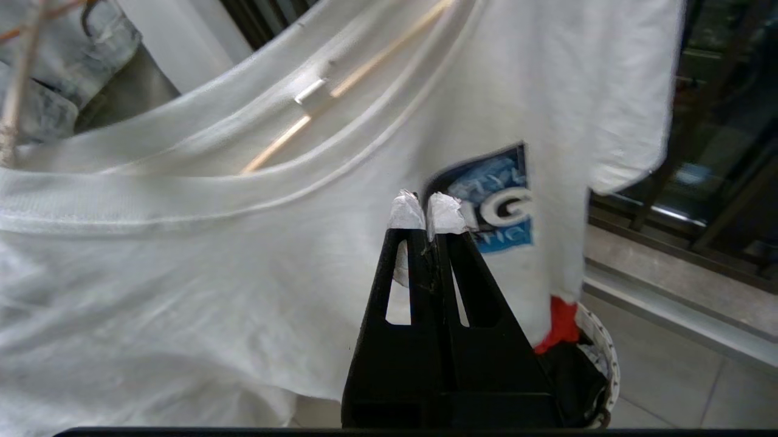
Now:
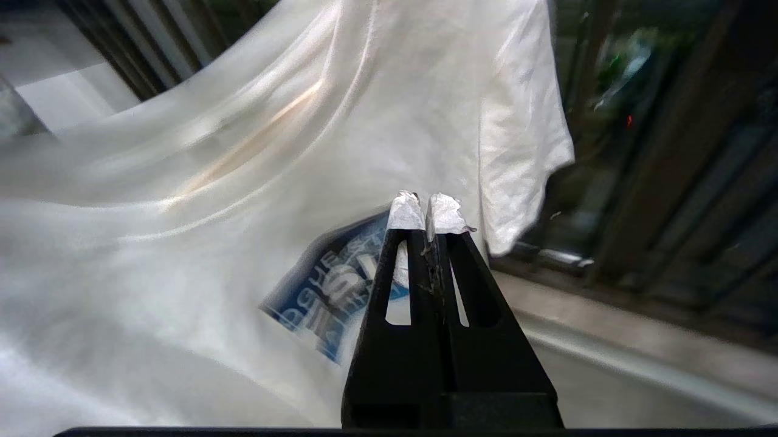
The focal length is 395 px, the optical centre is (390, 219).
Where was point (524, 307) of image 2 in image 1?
[615, 265]
